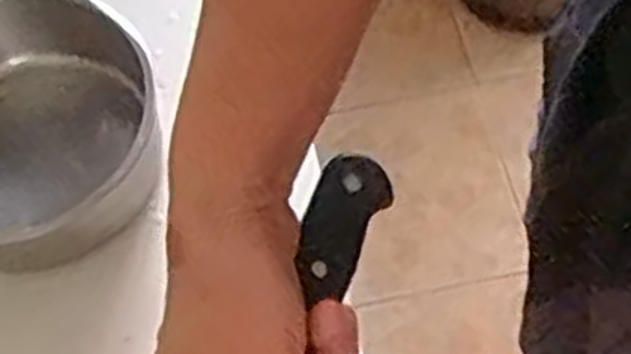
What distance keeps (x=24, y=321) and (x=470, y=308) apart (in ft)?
2.780

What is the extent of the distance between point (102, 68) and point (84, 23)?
0.108ft

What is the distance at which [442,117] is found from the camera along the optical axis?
1372 millimetres

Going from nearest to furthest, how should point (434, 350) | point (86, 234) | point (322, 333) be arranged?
point (322, 333) → point (86, 234) → point (434, 350)

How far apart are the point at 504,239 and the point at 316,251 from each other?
945 mm

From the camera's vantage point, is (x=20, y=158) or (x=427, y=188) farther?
(x=427, y=188)

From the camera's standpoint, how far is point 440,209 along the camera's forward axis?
52.69 inches

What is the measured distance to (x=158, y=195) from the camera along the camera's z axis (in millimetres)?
521

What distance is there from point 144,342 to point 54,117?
14.1 centimetres

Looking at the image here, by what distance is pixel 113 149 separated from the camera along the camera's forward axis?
1.750ft

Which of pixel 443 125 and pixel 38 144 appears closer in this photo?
pixel 38 144

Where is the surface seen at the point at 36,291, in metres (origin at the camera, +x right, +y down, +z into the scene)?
(-0.145, 0.060, 0.503)

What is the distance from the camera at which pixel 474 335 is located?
1242mm

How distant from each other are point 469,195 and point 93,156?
0.873m

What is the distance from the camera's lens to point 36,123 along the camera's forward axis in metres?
0.546

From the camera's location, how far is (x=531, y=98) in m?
1.370

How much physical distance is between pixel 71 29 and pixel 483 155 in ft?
2.848

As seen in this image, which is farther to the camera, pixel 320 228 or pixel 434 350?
pixel 434 350

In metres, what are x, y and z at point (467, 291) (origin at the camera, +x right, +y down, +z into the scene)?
(0.196, 0.148, 1.281)

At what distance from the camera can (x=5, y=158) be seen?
0.534m

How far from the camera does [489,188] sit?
4.388 feet

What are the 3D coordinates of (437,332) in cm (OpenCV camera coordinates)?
(15.5, 19.7, 125.7)

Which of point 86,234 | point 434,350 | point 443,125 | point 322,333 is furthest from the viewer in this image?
point 443,125
